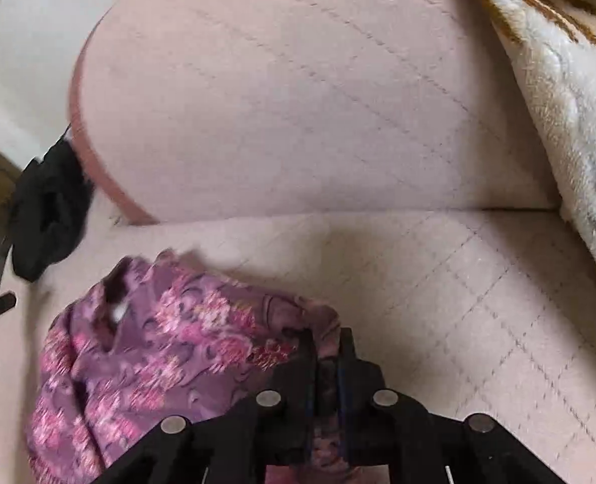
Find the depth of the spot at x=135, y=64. 0.180 metres
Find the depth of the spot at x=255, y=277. 0.218 metres
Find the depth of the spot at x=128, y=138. 0.220 metres
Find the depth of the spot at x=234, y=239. 0.246 metres
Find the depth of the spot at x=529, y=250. 0.147 metres
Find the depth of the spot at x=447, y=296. 0.159 metres
